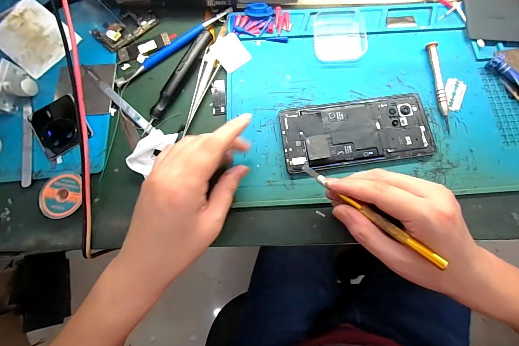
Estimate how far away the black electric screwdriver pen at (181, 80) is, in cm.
30.1
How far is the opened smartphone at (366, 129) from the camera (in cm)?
28.4
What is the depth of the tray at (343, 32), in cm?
32.3
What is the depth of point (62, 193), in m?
0.257
